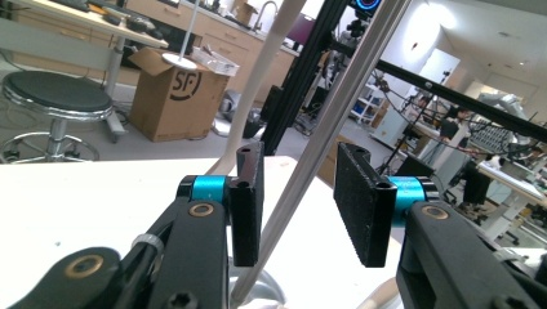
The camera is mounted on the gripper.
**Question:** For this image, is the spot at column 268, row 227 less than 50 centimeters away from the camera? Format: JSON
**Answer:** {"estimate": true}

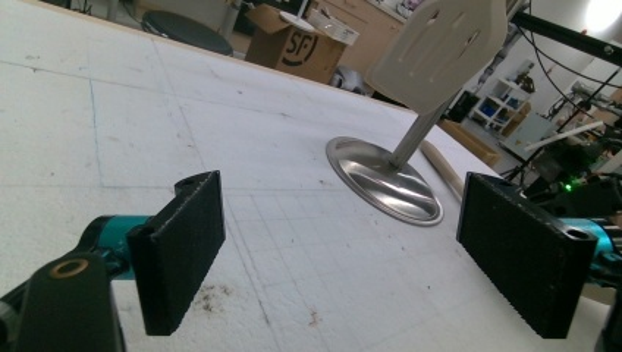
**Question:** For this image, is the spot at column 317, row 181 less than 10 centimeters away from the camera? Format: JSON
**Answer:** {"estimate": false}

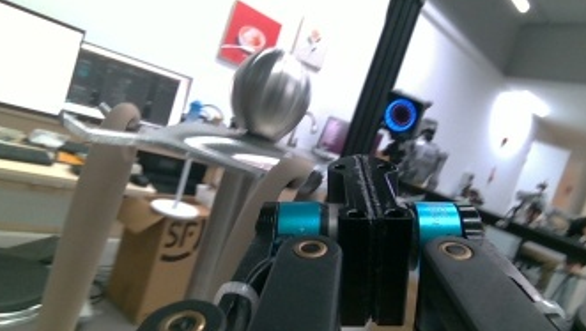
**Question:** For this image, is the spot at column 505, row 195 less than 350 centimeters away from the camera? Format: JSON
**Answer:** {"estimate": false}

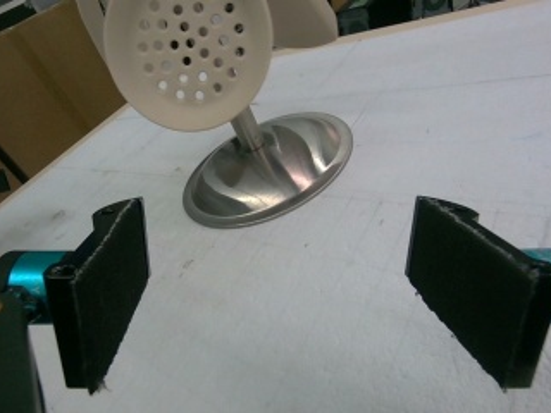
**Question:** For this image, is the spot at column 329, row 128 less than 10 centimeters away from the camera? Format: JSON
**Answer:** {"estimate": false}

